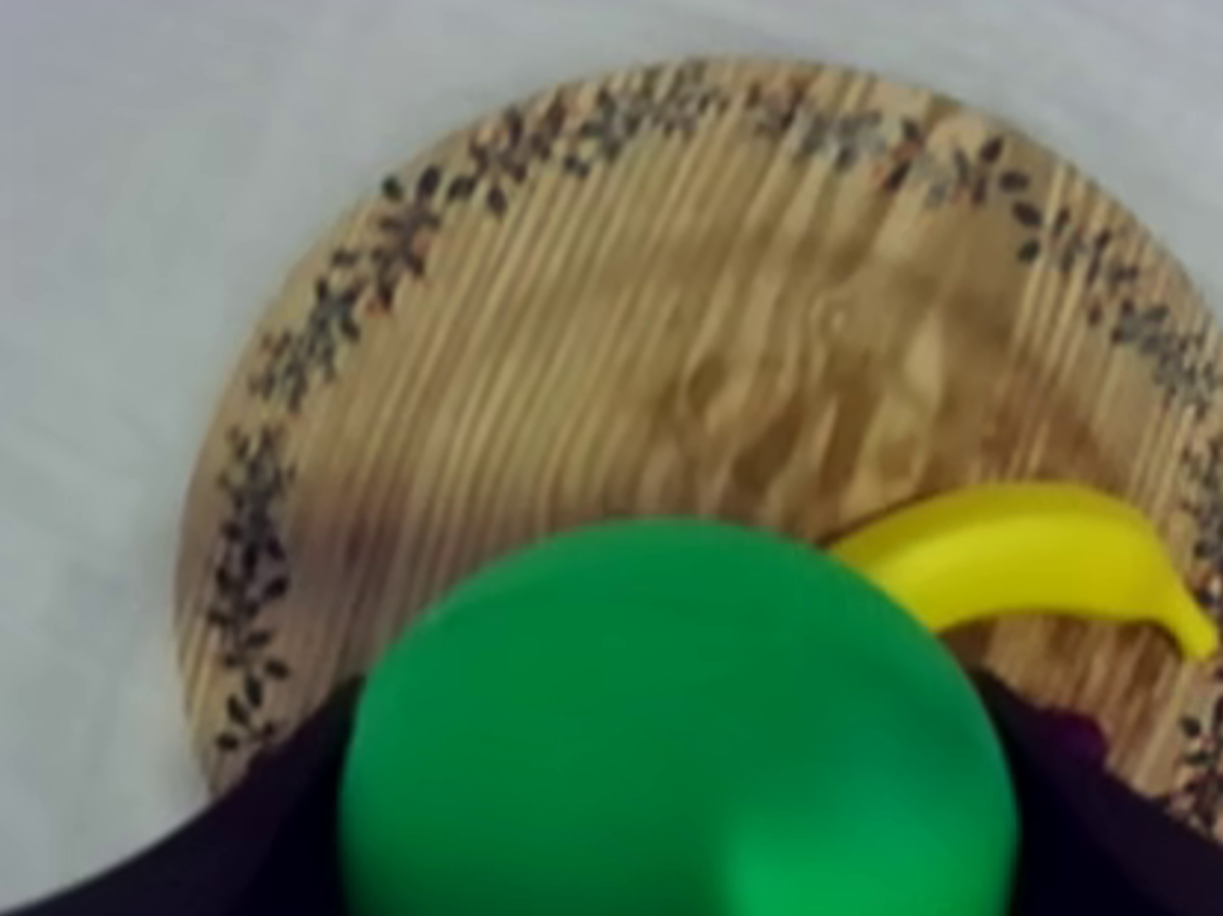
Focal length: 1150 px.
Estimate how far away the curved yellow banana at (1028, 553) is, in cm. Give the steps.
Real size ≈ 3.3 cm
Opposite edges: (1023, 610), (1036, 484)
Size in the image = √((1036 - 1023)² + (610 - 484)²) = 127 px
Depth = focal length × real size / size in the image = 1150 × 3.3 / 127 = 29.9 cm
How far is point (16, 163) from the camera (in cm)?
32.5
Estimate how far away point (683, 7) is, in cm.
31.7
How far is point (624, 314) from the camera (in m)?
0.316
